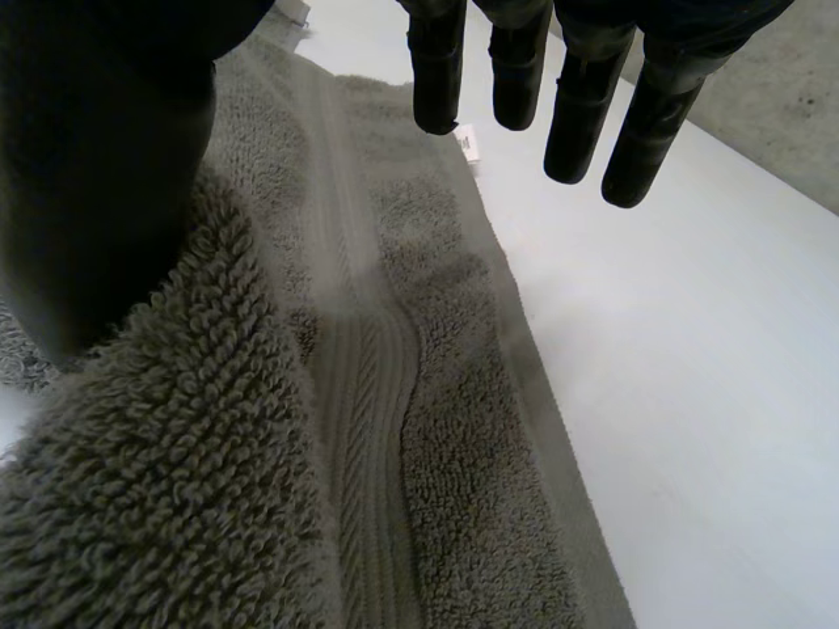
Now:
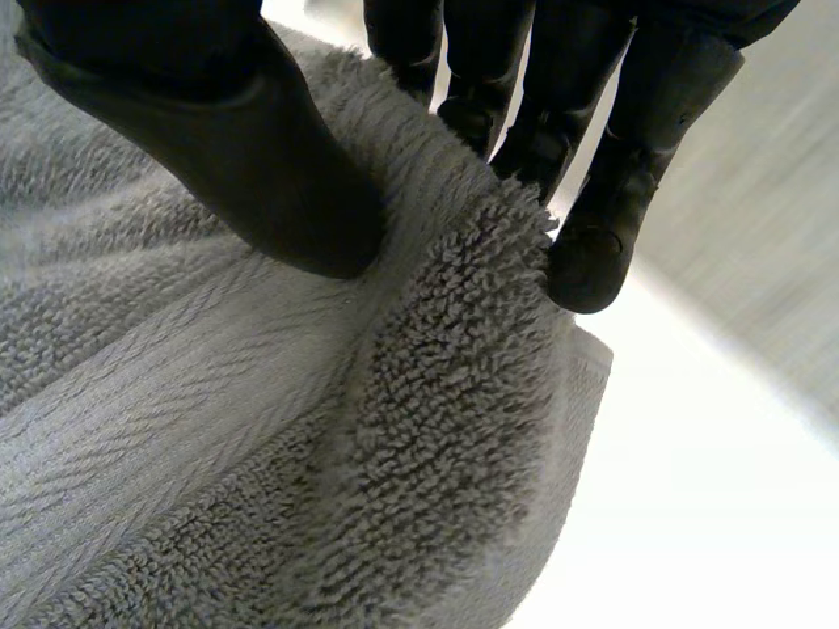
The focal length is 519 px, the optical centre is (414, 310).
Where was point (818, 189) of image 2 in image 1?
out of view
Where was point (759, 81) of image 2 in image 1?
out of view
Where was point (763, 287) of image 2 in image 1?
[792, 91]
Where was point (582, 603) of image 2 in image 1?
[667, 318]
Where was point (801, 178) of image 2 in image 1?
out of view
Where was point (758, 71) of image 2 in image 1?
out of view
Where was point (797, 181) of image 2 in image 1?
out of view
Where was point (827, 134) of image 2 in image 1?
out of view
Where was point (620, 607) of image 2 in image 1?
[695, 321]
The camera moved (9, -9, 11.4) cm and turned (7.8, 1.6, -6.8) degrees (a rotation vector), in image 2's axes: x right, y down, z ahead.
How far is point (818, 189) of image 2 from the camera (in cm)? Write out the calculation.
Match in image 1: out of view, so can't triangulate
Depth ~ 44.0 cm
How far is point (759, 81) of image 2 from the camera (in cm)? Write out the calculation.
Match in image 1: out of view, so can't triangulate
Depth ~ 45.3 cm
